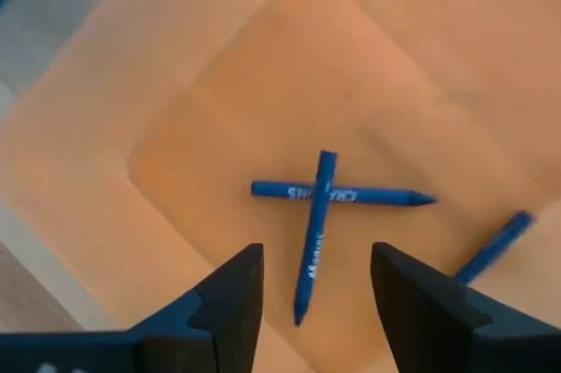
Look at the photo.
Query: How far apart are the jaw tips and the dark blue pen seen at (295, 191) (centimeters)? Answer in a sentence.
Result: Measured at the fingertips, my distance to the dark blue pen seen at (295, 191) is 6.6 centimeters.
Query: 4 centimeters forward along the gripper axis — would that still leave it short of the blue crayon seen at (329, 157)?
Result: yep
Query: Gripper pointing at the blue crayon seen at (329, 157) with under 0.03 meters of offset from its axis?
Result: yep
